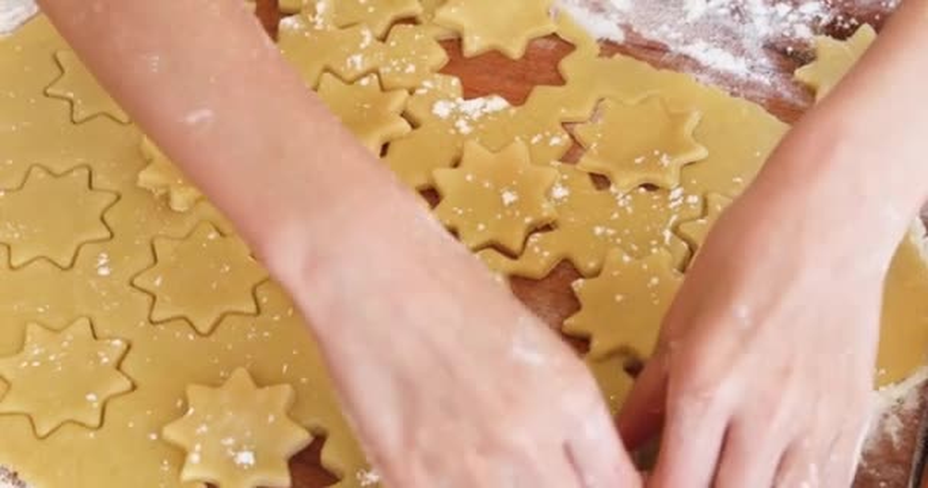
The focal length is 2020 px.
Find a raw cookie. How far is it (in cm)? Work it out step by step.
Pixel: (640, 144)
Edge pixels: (580, 144), (702, 147)
Size in pixels = sqrt((702 - 580)^2 + (147 - 144)^2) = 122 px
Real size ≈ 5.8 cm
Depth = focal length * real size / size in pixels = 2020 * 5.8 / 122 = 96.0 cm
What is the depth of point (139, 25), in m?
0.79
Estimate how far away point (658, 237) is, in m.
0.93
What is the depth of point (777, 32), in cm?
99.5
